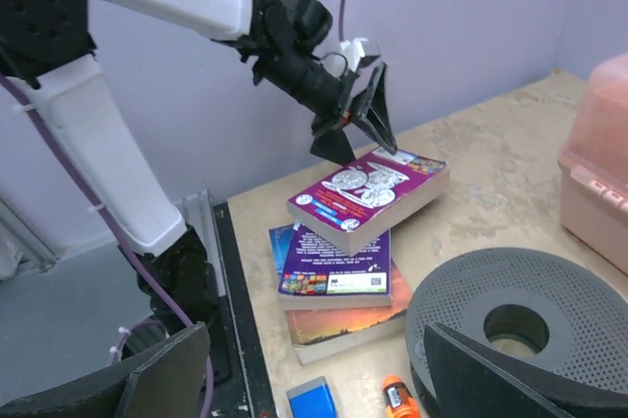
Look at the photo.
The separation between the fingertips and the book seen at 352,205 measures 391 mm.
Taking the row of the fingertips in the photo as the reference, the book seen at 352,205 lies above it.
